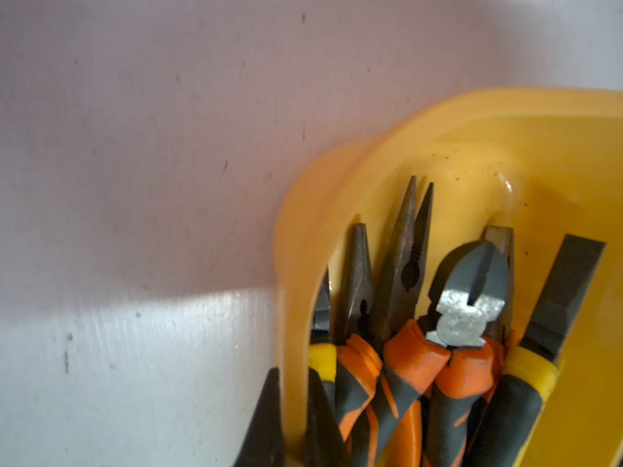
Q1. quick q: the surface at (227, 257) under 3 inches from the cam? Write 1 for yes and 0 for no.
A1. 0

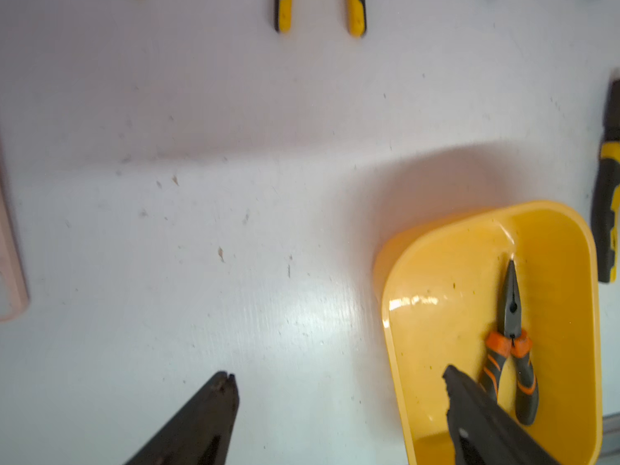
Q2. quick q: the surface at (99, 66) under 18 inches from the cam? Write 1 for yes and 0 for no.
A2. 1

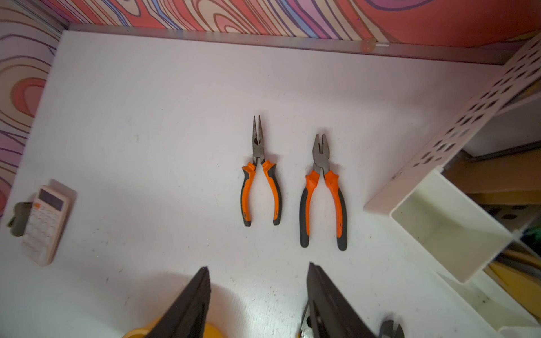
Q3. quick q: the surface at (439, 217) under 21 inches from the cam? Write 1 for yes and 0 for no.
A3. 1

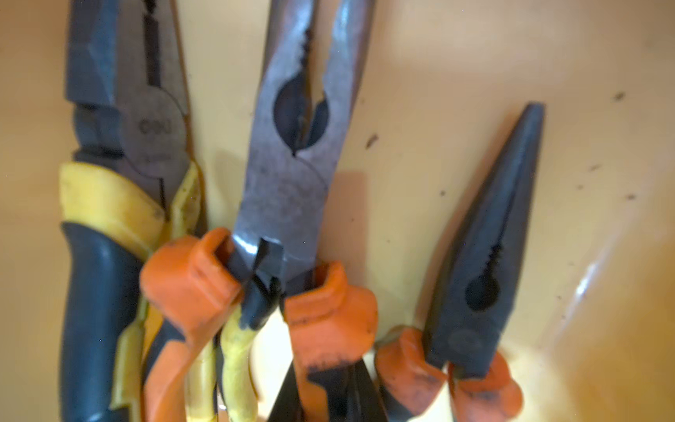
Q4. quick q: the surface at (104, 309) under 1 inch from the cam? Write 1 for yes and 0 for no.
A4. 0

